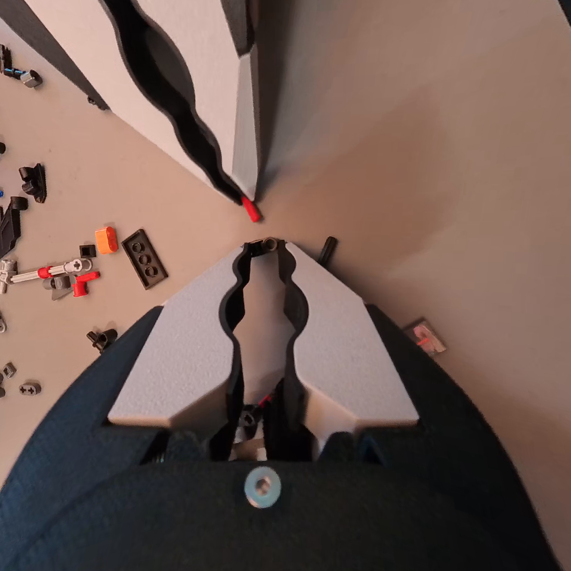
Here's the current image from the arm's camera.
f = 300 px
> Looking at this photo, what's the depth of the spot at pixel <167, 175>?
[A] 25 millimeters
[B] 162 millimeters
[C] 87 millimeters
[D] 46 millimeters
[B]
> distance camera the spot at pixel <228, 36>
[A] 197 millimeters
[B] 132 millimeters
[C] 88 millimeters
[C]
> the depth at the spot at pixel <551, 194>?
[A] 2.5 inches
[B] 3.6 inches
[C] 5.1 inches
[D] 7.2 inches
[C]
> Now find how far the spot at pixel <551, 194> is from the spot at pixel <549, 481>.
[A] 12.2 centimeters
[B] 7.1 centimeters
[A]
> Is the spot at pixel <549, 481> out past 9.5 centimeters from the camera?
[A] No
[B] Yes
[B]
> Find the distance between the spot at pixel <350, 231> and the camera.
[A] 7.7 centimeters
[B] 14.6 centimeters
[B]
